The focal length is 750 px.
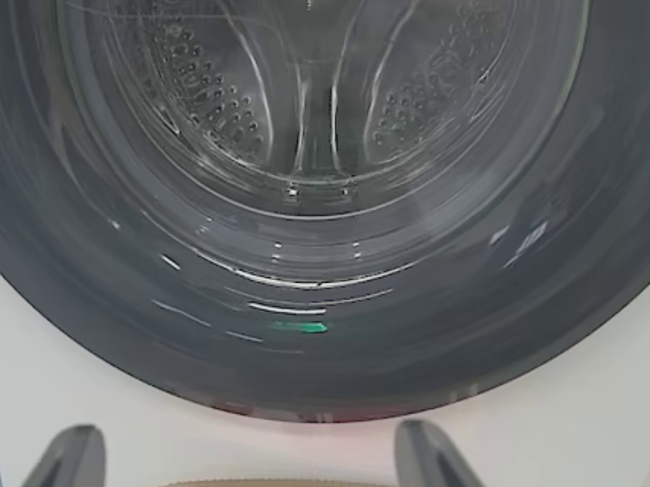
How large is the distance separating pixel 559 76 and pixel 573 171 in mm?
58

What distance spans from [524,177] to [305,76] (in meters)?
0.15

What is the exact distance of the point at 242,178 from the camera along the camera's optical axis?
0.52m

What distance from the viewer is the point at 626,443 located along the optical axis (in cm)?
57.0

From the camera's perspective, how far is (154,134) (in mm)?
505

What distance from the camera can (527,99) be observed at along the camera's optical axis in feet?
1.60

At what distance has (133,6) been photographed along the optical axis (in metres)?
0.49

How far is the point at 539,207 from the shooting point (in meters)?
0.48

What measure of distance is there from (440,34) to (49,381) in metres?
0.37

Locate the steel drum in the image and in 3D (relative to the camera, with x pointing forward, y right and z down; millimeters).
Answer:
(311,87), at (514, -10, -101)

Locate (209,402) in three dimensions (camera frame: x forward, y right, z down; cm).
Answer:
(51.6, -8.1, 11.2)

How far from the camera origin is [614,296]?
1.523ft

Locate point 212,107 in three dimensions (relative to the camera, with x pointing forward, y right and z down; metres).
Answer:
(0.519, -0.077, -0.091)

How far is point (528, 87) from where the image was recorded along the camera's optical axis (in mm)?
486

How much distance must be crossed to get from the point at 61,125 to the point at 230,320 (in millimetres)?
164
